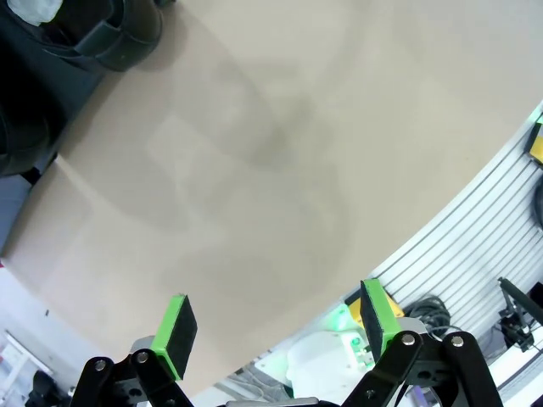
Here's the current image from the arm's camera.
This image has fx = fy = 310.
For this image, determine the depth of the surface at column 167, row 35. (in cm) 27.0 centimetres.
Using depth, how far is the surface at column 334, row 28 from the surface at column 39, row 377 (cm)? 285.5 centimetres.
camera to the surface at column 465, row 64 distance pls
(in cm) 28.9 centimetres.
How far from the camera would you say the surface at column 349, row 350 is (cm)? 53.2 centimetres.
Estimate how far from the lens the surface at column 334, row 28 is. (in cm) 27.6 centimetres.
What distance is the surface at column 39, row 377 from the camera at (cm)? 167.4 centimetres.
80 centimetres — is the surface at column 249, row 389 closer than that to the camera? No.
